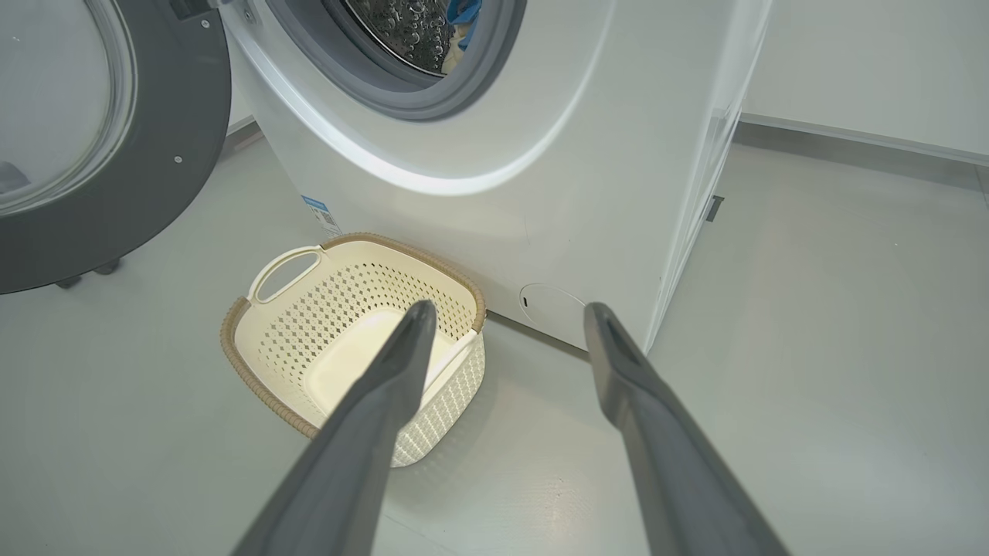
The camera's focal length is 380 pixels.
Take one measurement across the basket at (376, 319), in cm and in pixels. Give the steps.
Actual span ≈ 24.4 cm
Edge pixels: (296, 427), (426, 253)
Apparent span = √((426 - 296)² + (427 - 253)²) = 217 px
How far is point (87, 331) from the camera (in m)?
0.695
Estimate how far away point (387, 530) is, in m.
0.418
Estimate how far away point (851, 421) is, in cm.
42.7
